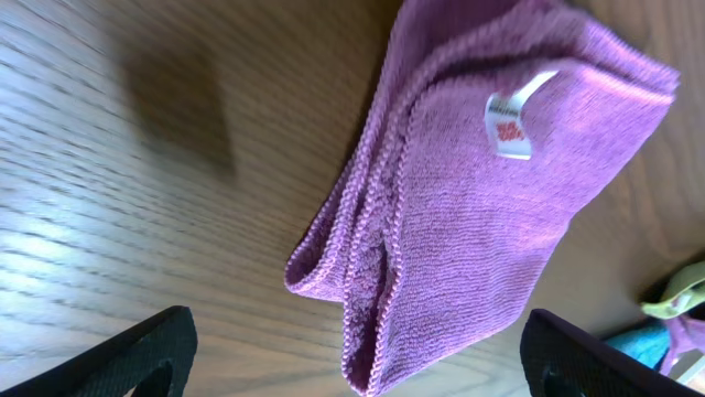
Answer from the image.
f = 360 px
Q: Left or right of the claw is the cloth at (438, 225)? Return JSON.
A: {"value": "right"}
Q: In the wrist view, how should the gripper be shifted to sit in line with the white tag at (510, 141), in mm? Return JSON. Count right and up as positive.
A: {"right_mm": 66, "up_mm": 28}
